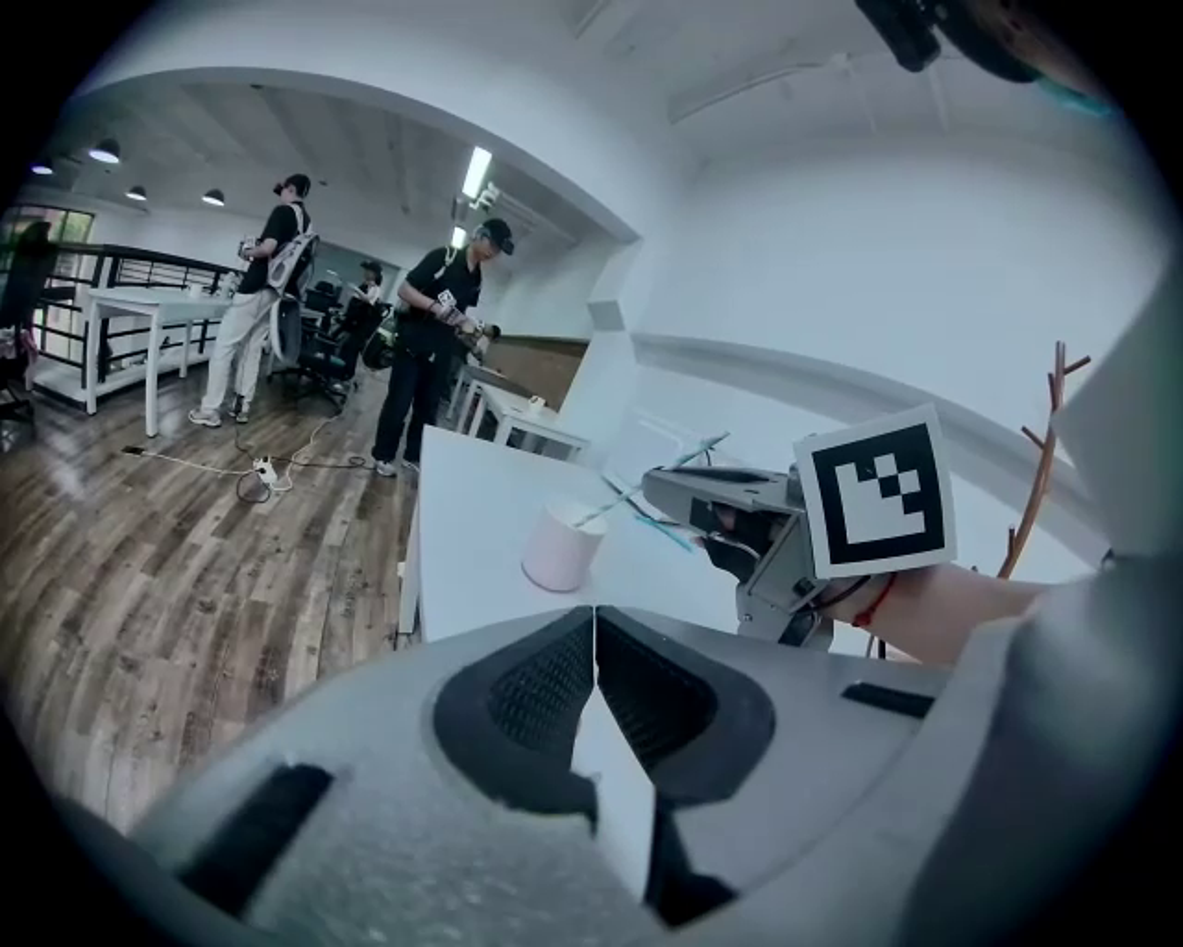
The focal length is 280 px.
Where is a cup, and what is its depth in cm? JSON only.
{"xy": [561, 550], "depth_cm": 29.6}
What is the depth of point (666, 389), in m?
1.532
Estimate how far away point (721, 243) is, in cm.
123.9
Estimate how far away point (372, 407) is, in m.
2.494
